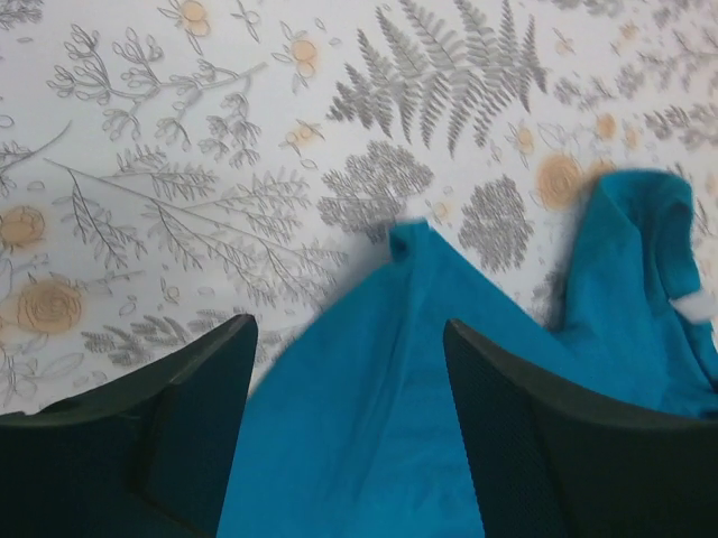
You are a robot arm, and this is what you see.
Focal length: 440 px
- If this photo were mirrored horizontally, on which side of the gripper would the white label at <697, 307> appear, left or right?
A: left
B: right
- A
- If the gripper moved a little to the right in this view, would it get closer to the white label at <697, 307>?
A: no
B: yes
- B
